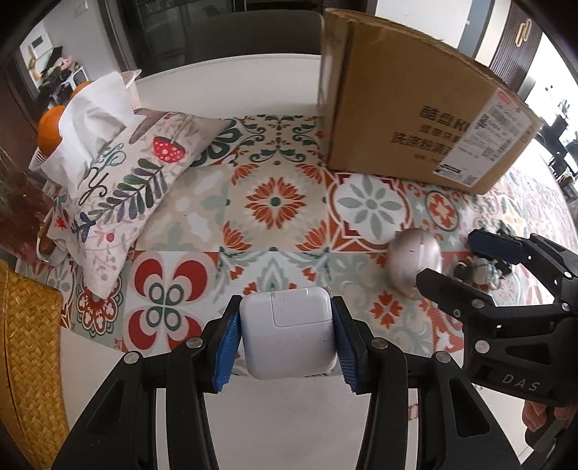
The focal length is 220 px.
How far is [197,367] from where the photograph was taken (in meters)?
0.065

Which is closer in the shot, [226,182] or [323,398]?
[323,398]

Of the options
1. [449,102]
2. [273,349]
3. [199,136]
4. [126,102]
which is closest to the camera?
[273,349]

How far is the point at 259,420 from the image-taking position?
132mm

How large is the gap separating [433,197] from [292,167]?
16.6 centimetres

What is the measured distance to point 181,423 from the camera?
0.127ft

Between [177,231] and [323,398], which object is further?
[177,231]

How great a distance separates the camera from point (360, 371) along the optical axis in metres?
0.063

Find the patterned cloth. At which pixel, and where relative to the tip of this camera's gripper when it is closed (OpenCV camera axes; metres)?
(275, 203), offset (-0.011, -0.075, 0.074)

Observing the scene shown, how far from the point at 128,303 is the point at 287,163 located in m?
0.214

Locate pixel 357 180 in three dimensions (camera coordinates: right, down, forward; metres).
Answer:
(0.073, -0.067, 0.215)

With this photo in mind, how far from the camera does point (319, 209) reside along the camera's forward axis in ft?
0.655

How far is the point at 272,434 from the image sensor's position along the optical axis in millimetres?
127

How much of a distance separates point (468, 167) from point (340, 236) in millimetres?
173

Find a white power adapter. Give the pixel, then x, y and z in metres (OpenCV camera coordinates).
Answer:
(288, 336), at (0.001, 0.041, 0.094)

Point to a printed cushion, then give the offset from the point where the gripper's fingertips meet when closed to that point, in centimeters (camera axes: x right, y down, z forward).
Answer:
(123, 192), offset (-14.3, -8.2, 2.2)

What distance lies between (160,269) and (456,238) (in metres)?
0.302

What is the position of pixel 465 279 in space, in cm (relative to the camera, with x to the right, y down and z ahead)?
(17.8, 3.3, 16.6)

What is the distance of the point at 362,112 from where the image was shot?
14.5 cm

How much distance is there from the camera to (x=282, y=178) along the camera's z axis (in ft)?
0.710
